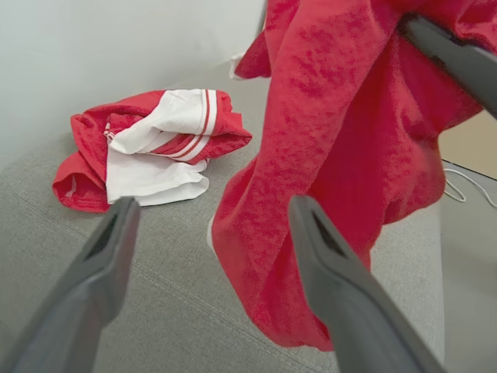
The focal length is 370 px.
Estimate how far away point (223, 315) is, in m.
0.352
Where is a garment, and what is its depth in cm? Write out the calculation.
Pixel: (152, 135)
Opposite edges: (62, 163), (247, 132)
Apparent size = √((247 − 62)² + (163 − 132)²) = 188 px
Physical size ≈ 21.3 cm
Depth = focal length × physical size / apparent size = 370 × 21.3 / 188 = 41.9 cm
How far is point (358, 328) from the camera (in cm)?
6.9
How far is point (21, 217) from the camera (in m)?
0.421
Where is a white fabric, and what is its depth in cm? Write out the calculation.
Pixel: (155, 178)
Opposite edges: (109, 144), (203, 148)
Apparent size = √((203 − 109)² + (148 − 144)²) = 94 px
Physical size ≈ 10.8 cm
Depth = focal length × physical size / apparent size = 370 × 10.8 / 94 = 42.5 cm
